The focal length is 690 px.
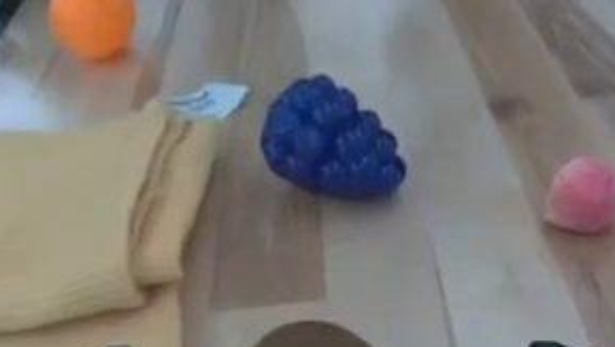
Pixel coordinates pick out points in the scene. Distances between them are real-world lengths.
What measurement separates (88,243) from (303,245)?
87mm

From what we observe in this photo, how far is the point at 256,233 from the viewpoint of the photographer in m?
0.300

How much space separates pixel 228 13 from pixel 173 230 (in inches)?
10.34

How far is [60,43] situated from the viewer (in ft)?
1.625

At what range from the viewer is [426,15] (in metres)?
0.451

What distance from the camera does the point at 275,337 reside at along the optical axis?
0.640 feet

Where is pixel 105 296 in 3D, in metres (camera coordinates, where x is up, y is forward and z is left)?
(-0.046, 0.252, 0.076)

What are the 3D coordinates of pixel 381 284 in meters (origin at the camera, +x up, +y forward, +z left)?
(-0.043, 0.267, -0.028)

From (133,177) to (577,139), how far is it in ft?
0.656

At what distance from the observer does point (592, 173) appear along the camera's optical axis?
267 mm

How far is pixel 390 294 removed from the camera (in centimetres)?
26.1

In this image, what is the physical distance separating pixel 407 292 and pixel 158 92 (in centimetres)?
22.1

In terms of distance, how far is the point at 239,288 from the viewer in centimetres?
27.4

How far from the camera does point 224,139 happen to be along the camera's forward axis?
0.365 meters

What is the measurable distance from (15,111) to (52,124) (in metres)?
0.038

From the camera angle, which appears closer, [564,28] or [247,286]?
[247,286]

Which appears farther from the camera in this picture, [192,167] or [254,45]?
[254,45]

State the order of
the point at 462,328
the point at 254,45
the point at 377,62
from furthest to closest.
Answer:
the point at 254,45 > the point at 377,62 > the point at 462,328

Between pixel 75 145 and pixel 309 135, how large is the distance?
129mm

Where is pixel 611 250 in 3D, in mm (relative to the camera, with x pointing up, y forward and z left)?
(-30, 266, -114)

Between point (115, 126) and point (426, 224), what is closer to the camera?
point (426, 224)

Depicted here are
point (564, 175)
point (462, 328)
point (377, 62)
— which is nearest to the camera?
point (462, 328)

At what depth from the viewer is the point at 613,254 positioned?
26.5 cm
